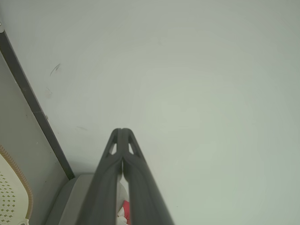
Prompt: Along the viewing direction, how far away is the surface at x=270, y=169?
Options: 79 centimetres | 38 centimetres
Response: 79 centimetres

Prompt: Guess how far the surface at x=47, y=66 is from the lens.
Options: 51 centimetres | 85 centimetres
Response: 51 centimetres

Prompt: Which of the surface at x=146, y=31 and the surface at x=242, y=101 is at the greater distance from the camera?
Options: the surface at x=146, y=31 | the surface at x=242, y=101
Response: the surface at x=242, y=101

